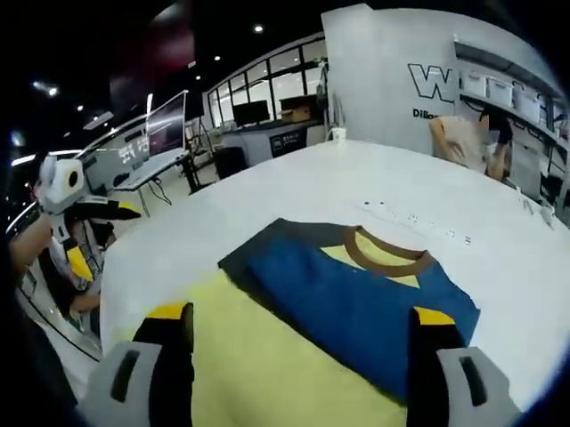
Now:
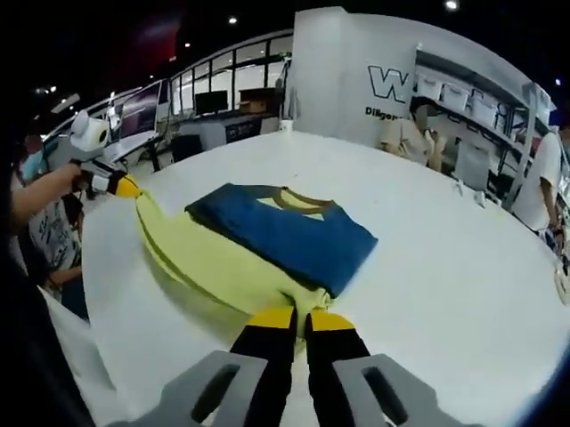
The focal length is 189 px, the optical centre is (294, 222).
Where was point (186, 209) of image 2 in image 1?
[220, 265]
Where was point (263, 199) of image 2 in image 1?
[330, 249]
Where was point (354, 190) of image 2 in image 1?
[442, 225]
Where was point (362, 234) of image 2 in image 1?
[464, 305]
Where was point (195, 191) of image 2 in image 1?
[234, 229]
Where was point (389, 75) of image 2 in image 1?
[431, 72]
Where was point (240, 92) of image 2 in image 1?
[281, 101]
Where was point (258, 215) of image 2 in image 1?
[327, 280]
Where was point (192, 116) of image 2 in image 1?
[234, 127]
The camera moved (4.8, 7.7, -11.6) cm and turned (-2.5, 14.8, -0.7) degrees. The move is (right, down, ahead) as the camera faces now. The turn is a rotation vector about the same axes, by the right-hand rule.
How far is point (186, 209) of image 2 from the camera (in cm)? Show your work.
Same point in image 1: (220, 265)
Lens distortion: too large to triangulate
Depth by eye ≈ 34.0 cm
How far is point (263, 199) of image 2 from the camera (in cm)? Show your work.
Same point in image 1: (330, 249)
Lens distortion: small
Corrected for the turn = (330, 249) rotated by (2.5, -14.8, 0.7) degrees = (280, 240)
Disparity in y = 240 - 199 = 41 px
Pixels from centre = 240 - 222 = 18 px
Depth = (focal length · move down - pixels from centre · move ahead) / disparity = (189 · 7.7 - 18 · (-11.6)) / 41 = (1455.3 - (-208.8)) / 41 = 1664.1 / 41 = 40.6 cm
